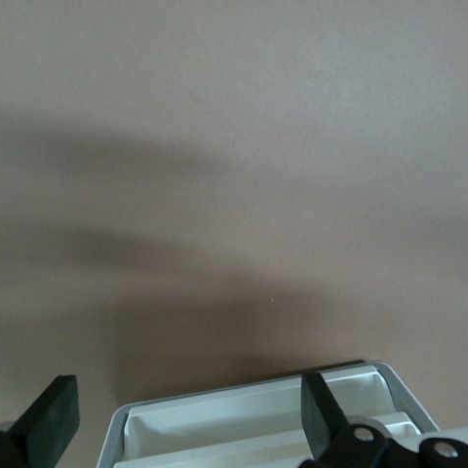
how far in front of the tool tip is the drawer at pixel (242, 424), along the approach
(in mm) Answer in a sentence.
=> Along the gripper's pointing direction, the drawer at pixel (242, 424) lies ahead of the fingertips by 200 millimeters.
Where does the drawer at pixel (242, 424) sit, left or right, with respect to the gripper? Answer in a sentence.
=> In this image, the drawer at pixel (242, 424) sits on the gripper's right.
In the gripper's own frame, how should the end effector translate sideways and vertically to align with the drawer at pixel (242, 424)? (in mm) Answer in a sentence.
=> The in-plane displacement from the gripper axis to the drawer at pixel (242, 424) amounts to 37 millimeters to the right and 142 millimeters down.
